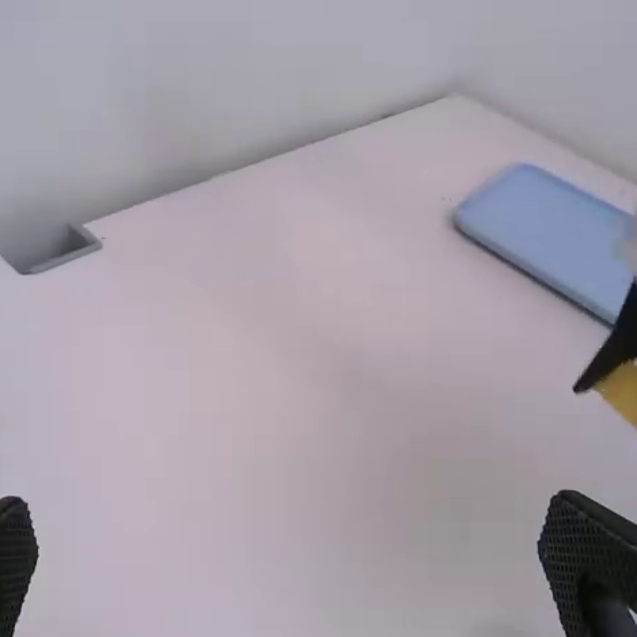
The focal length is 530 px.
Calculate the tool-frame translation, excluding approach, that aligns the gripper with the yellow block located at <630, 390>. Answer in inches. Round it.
6 in to the right and 2 in down.

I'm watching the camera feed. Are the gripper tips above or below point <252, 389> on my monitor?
Below.

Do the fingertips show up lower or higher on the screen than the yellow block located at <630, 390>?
Lower.

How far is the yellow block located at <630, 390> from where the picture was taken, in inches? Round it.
9 in.

